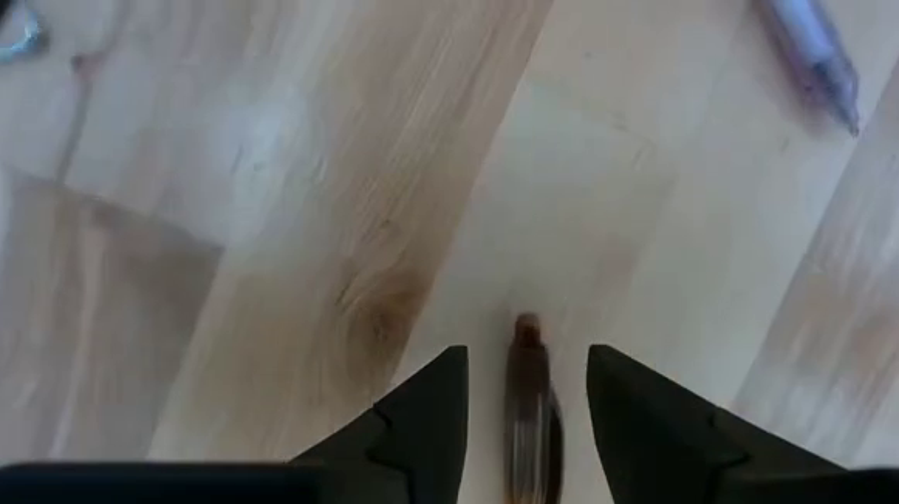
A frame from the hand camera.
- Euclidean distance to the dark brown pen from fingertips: 2.1 cm
